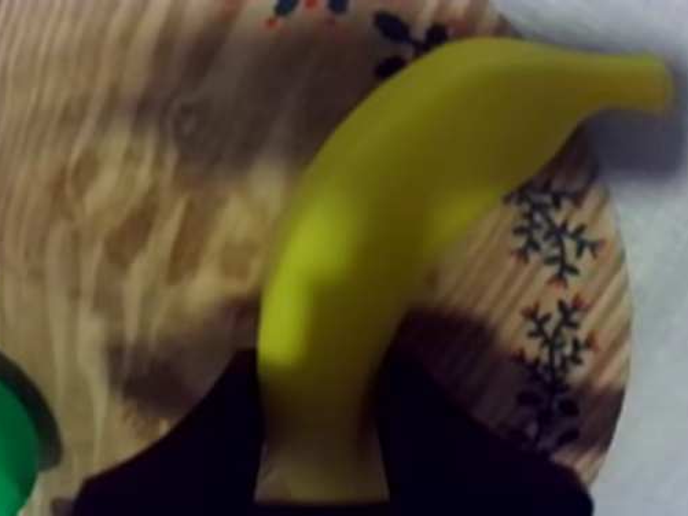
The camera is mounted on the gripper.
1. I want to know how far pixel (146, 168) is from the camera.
I'd say 15.5 centimetres.
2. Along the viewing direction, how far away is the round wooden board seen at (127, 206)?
Roughly 15.9 centimetres.
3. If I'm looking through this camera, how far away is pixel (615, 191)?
13.9 centimetres, roughly.
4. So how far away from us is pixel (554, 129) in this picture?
Pixel (554, 129) sits about 10.2 centimetres away.
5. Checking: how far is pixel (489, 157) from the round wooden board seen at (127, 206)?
Somewhere around 11.4 centimetres.
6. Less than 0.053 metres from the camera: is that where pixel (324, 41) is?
Nope.
